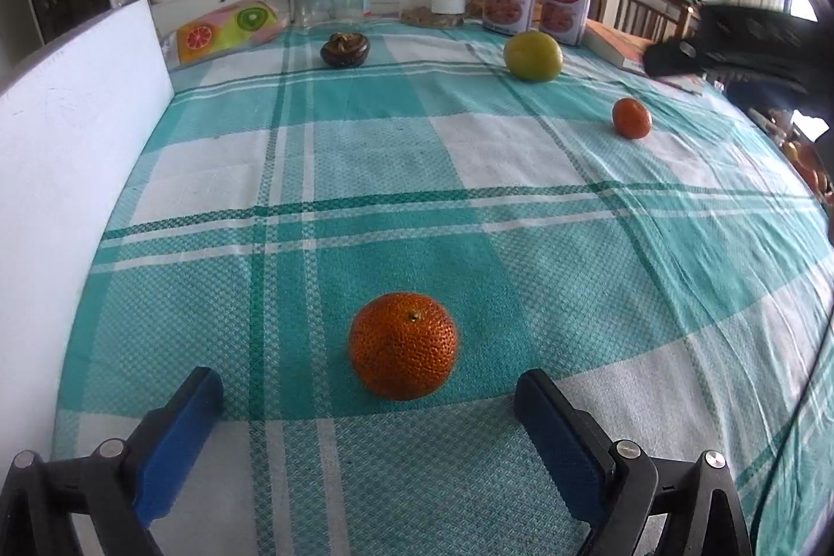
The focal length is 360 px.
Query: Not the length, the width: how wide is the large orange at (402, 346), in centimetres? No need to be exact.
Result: It's about 3 cm across.
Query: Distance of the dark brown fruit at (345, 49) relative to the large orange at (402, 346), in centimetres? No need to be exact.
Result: Estimated: 26 cm.
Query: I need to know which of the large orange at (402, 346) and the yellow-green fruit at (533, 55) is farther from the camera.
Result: It's the yellow-green fruit.
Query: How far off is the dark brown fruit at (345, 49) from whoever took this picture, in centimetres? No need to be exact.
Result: The camera is 26 cm from the dark brown fruit at (345, 49).
